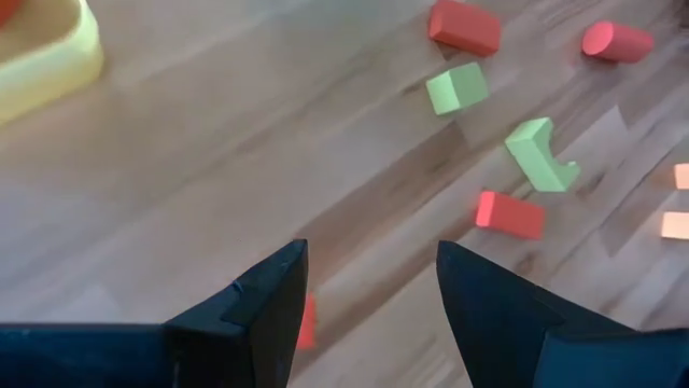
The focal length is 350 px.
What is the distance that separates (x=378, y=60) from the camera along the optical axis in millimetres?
271

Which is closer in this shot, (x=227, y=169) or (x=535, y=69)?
(x=227, y=169)

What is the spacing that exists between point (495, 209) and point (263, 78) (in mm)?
212

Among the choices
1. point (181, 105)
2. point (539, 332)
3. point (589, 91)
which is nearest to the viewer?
point (539, 332)

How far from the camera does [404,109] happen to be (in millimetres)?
278

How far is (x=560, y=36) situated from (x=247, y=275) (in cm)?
39.4

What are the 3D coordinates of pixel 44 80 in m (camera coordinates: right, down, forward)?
(-0.146, -0.056, 0.167)

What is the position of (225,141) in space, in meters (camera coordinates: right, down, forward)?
(-0.080, -0.037, 0.230)

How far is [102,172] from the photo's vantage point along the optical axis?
0.672 feet

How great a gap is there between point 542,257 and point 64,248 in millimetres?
374

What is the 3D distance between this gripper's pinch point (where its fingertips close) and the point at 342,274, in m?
0.154

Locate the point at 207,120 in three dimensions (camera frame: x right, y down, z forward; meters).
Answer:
(-0.091, -0.050, 0.226)

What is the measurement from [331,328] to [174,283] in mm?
111

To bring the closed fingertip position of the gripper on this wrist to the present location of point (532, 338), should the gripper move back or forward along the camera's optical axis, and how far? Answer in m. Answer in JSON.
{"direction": "back", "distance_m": 0.046}

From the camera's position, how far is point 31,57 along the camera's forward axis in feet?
0.468

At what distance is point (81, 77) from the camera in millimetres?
190

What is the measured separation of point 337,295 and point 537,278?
0.201m

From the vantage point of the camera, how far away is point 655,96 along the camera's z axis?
15.49 inches

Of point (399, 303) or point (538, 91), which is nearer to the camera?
point (399, 303)

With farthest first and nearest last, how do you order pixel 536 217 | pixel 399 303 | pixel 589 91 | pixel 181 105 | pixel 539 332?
pixel 589 91, pixel 536 217, pixel 399 303, pixel 181 105, pixel 539 332

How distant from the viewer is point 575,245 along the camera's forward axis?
1.138ft

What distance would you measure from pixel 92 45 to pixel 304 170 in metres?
0.135

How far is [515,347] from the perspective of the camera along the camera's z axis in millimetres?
68

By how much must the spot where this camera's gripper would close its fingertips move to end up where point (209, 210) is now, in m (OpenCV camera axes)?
(-0.099, -0.010, 0.116)

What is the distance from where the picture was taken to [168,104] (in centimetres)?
21.8

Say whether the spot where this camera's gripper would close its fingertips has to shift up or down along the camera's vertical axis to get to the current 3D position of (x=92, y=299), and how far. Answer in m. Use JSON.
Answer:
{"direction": "down", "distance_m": 0.041}

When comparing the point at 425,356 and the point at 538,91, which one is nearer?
the point at 425,356
